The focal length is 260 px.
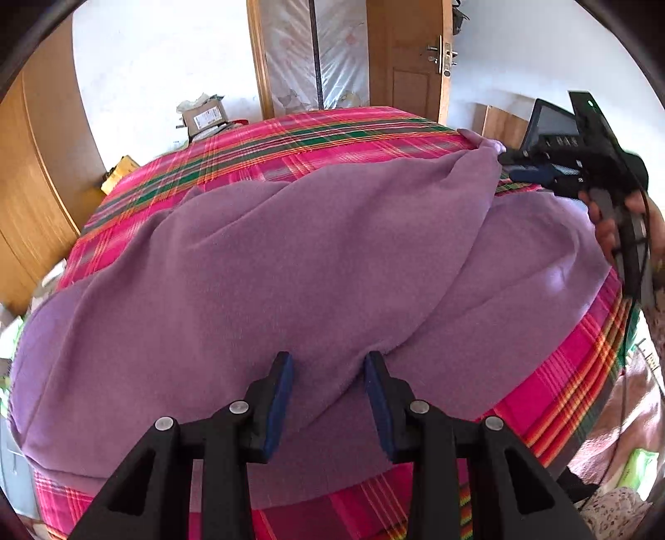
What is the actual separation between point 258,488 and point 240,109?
59.31 inches

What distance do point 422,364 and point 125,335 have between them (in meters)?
0.189

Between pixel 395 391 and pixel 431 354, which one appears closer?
pixel 395 391

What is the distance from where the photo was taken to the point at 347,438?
106mm

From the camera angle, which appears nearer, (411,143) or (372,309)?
(372,309)

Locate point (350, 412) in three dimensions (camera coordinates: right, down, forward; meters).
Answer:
(0.010, 0.058, 0.113)

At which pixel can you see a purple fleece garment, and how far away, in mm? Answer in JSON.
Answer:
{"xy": [257, 266], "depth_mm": 137}

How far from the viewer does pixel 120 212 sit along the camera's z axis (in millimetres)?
293

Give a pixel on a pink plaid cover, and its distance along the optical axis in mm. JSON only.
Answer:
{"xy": [316, 138], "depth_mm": 374}

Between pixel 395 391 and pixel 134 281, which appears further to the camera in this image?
pixel 134 281

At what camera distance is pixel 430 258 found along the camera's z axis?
158 mm

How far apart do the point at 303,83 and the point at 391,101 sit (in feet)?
1.950

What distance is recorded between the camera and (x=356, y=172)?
0.189 metres

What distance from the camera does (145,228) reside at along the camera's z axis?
15.7cm

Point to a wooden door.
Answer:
(410, 57)

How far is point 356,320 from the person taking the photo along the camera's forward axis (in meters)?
0.133

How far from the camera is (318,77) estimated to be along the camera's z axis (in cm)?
126.9

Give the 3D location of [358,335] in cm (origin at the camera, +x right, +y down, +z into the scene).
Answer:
(1.4, 2.3, 12.9)

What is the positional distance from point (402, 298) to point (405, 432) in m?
0.084

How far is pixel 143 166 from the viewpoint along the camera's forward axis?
43.2 cm
